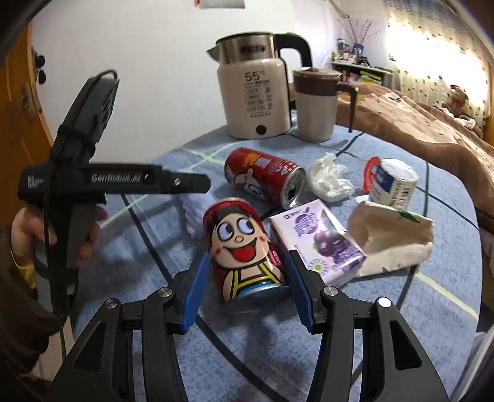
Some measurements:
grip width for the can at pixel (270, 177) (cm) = 4.7
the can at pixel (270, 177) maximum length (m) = 0.094
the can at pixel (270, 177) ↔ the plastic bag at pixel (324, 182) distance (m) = 0.062
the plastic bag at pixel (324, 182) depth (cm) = 19.2
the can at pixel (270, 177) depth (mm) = 185
